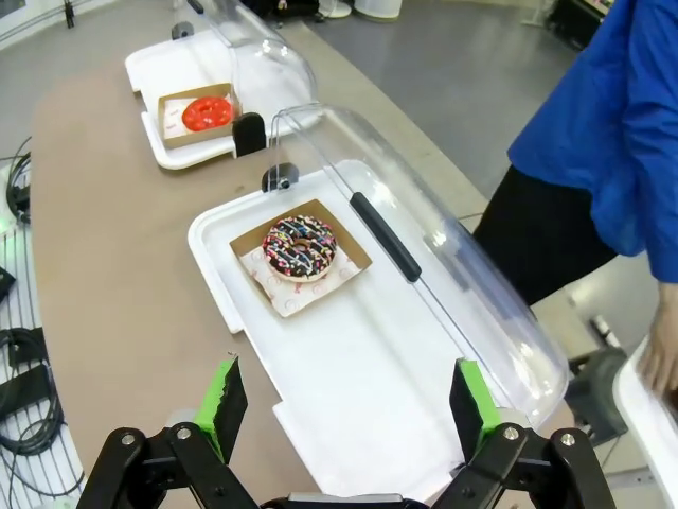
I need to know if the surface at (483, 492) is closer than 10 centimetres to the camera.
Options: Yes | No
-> Yes
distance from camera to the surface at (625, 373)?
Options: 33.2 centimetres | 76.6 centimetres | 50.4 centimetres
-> 50.4 centimetres
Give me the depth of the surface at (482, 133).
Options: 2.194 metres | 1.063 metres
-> 2.194 metres
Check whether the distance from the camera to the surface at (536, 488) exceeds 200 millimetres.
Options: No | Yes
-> No
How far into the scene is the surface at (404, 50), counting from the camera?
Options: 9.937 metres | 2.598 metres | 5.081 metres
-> 2.598 metres
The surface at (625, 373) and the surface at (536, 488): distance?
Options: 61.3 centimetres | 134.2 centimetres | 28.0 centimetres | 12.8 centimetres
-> 61.3 centimetres
